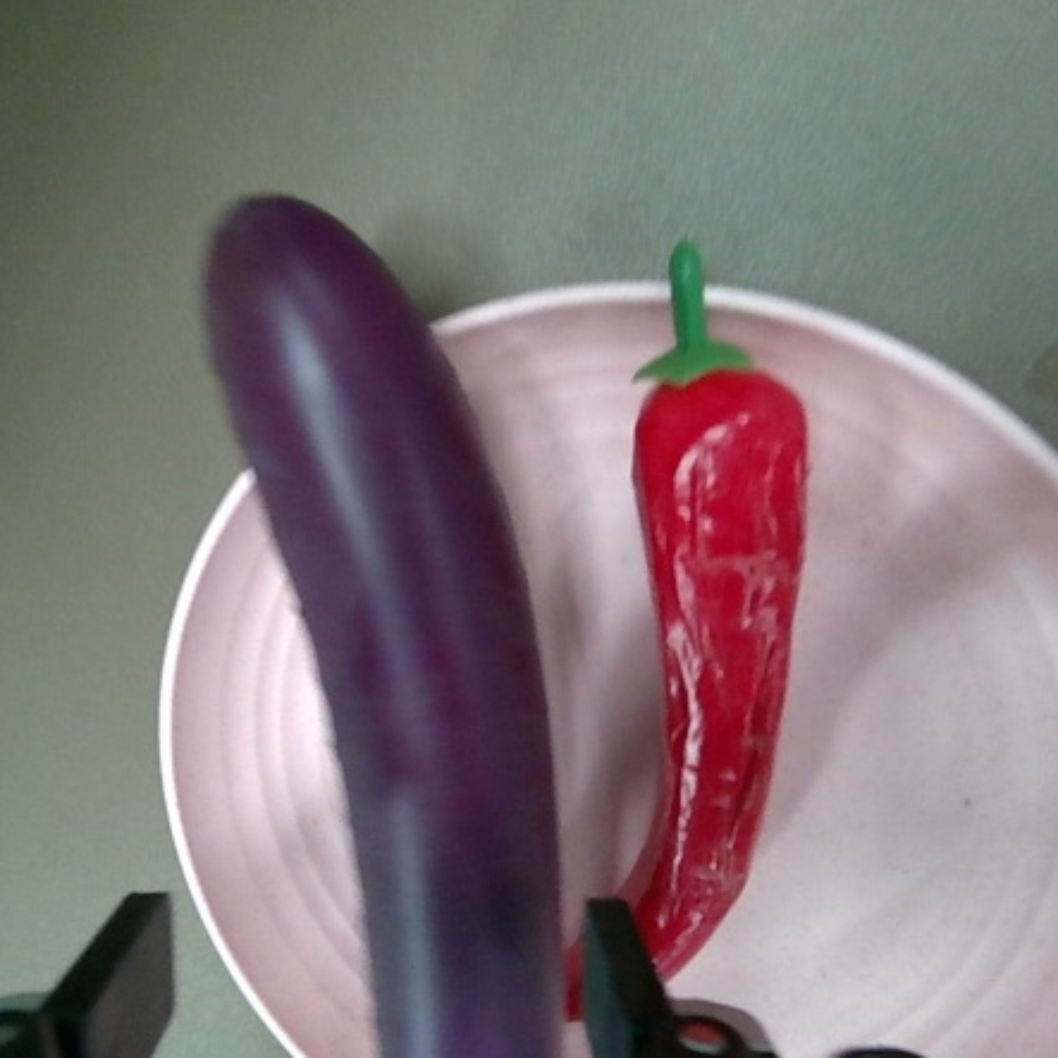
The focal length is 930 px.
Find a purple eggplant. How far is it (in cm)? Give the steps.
Pixel: (383, 669)
Opposite edges: (321, 690), (532, 641)
Apparent size = √((532 - 321)² + (690 - 641)²) = 217 px
Real size ≈ 3.5 cm
Distance = focal length × real size / apparent size = 930 × 3.5 / 217 = 15.0 cm
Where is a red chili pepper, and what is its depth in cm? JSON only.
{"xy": [717, 624], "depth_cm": 15.8}
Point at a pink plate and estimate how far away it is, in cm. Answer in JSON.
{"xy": [980, 765], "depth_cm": 17.6}
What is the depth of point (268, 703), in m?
0.21
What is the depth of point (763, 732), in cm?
16.5
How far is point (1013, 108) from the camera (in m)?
0.16
